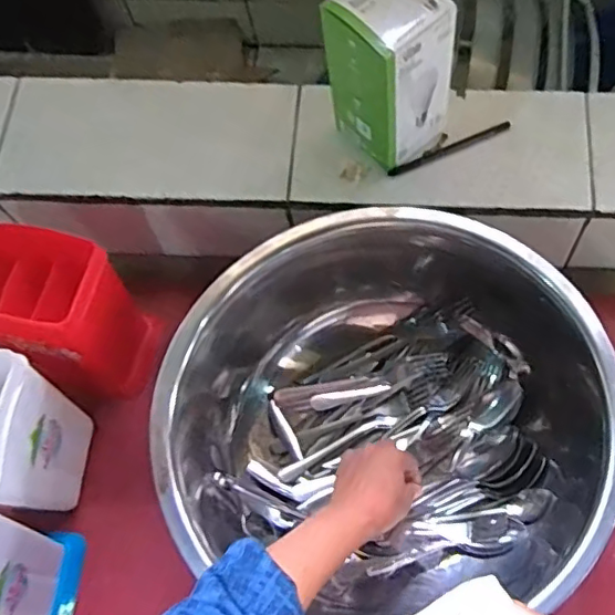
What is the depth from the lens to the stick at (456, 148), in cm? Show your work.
Edges: (387, 173), (511, 123)
Physical size across the line of sight ≈ 13.6 cm
Apparent size = √((511 − 387)² + (173 − 123)²) = 134 px
Focal length ≈ 630 px
Depth = focal length × physical size ÷ apparent size = 630 × 13.6 ÷ 134 = 63.9 cm
